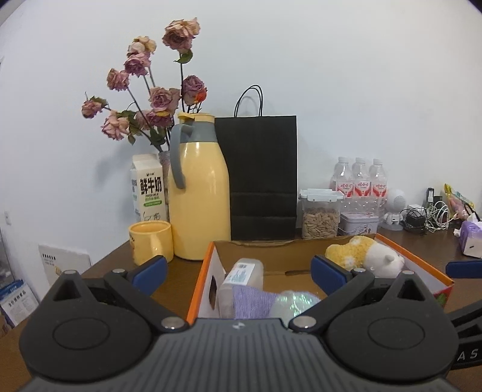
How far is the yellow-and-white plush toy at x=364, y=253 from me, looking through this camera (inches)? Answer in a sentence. From the viewpoint of this photo, the yellow-and-white plush toy at x=364, y=253 is 12.5 in away.
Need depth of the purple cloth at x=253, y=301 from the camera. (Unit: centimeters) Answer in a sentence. Measured from the camera, the purple cloth at x=253, y=301 is 24.1 cm away.
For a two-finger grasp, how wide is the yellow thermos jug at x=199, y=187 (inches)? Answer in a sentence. Measured across, the yellow thermos jug at x=199, y=187 comes to 5.3 in.
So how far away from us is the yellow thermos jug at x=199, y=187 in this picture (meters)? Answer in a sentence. The yellow thermos jug at x=199, y=187 has a depth from the camera of 0.445 m.
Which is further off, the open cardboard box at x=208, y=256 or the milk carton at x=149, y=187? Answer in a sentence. Between the open cardboard box at x=208, y=256 and the milk carton at x=149, y=187, the one lying at greater depth is the milk carton.
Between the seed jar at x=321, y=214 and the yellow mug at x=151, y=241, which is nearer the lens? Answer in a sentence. From the camera's viewpoint, the closer of the yellow mug at x=151, y=241 and the seed jar at x=321, y=214 is the yellow mug.
